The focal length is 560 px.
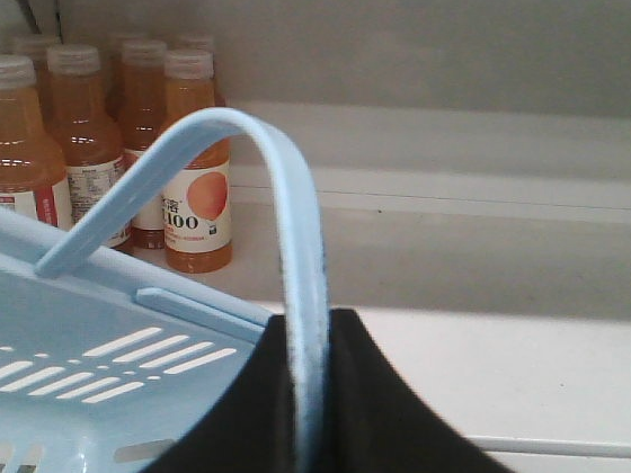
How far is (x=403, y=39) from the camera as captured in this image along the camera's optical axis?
58.9 cm

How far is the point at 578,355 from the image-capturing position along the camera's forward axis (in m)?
0.461

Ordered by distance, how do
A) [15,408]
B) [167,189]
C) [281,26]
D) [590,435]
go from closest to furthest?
[15,408] → [590,435] → [167,189] → [281,26]

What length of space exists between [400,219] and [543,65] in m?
0.226

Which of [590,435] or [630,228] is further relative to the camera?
[630,228]

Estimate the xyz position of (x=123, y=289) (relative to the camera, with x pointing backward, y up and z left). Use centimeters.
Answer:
(-16.9, -1.6, 5.8)

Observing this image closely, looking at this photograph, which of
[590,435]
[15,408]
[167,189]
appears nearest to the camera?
[15,408]

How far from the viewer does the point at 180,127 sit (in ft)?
0.397

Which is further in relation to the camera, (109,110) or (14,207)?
(109,110)

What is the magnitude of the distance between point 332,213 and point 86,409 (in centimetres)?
40.1

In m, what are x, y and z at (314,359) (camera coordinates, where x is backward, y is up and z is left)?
(-0.095, -0.021, 0.000)

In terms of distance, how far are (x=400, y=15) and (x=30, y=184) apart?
394 millimetres

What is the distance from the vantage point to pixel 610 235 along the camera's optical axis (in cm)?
66.8

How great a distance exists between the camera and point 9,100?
0.408 metres

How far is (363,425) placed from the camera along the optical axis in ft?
0.254

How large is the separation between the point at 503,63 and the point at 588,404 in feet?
1.171

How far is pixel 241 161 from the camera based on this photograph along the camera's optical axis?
63.2 centimetres

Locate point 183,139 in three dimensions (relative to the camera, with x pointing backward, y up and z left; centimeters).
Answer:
(-12.4, 2.2, 3.0)

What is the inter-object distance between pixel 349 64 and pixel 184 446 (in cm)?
57.8

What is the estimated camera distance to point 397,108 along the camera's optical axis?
624 mm

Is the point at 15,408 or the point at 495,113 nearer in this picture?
the point at 15,408

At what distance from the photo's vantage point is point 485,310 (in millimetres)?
506

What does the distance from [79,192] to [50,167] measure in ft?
0.151
